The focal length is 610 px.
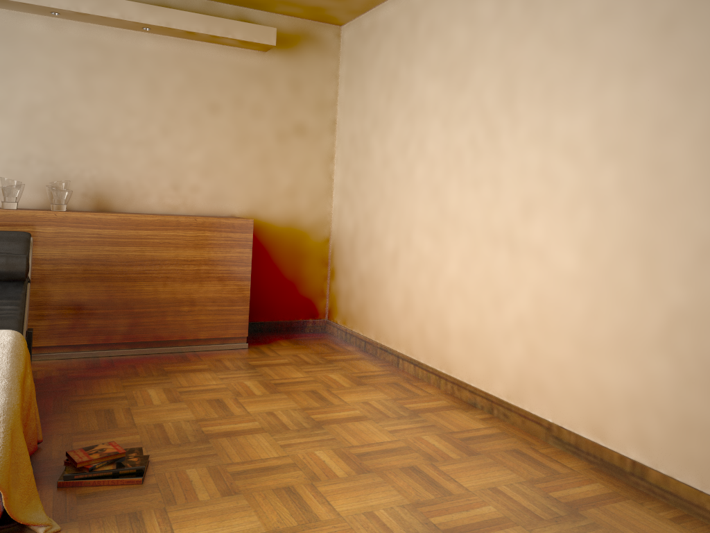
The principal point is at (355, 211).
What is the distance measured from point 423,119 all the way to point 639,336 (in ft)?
6.28

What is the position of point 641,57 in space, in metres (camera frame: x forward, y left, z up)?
(2.41, -1.13, 0.61)

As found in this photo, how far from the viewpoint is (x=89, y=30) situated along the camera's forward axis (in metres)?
4.15

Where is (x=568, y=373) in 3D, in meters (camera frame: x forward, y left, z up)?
(2.67, -0.93, -0.71)

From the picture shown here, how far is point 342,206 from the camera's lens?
189 inches

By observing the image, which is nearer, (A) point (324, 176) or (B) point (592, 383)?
(B) point (592, 383)

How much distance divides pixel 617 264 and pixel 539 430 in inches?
34.8

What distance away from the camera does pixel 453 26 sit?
3.56 metres

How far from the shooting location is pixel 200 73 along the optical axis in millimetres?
4479

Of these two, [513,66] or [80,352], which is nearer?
[513,66]

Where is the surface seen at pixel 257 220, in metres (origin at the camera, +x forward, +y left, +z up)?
(4.70, 0.75, -0.07)

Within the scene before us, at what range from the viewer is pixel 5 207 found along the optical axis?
3680 millimetres

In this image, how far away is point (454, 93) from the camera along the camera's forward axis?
11.6ft

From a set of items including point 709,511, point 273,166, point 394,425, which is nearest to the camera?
point 709,511

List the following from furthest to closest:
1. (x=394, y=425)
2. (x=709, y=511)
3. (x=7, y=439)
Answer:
1. (x=394, y=425)
2. (x=709, y=511)
3. (x=7, y=439)

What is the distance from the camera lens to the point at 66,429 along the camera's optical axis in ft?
8.59

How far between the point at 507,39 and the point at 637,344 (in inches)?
63.6

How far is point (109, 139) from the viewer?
4.22 m

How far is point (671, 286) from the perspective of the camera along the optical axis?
2248 mm

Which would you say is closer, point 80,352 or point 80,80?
point 80,352

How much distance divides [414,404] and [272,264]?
6.30ft

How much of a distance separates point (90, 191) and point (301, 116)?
5.40 feet

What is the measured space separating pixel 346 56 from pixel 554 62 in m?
2.33
